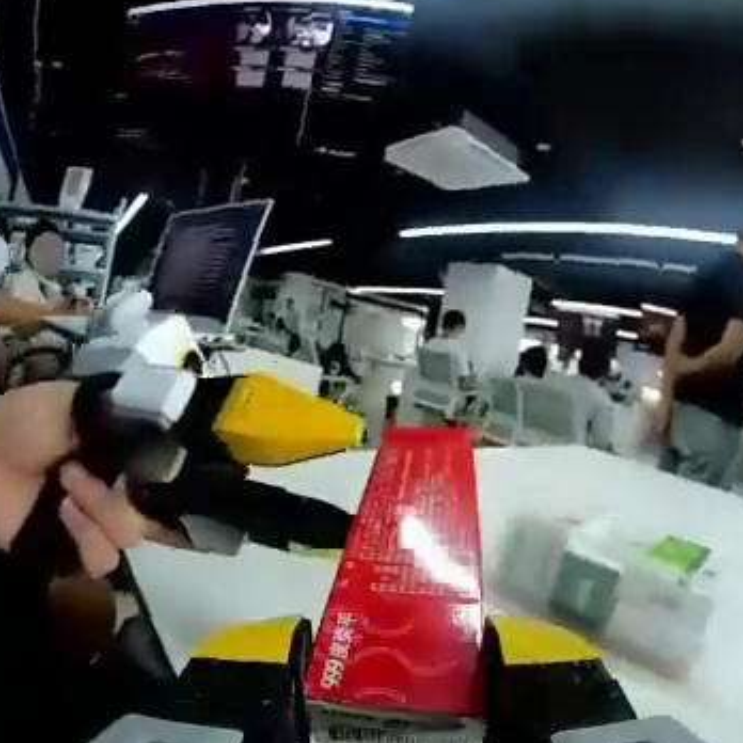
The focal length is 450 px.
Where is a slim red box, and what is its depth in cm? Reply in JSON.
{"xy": [396, 652], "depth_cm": 9.6}
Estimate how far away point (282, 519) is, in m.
0.220
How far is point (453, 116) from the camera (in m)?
2.625
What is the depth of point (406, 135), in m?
2.921
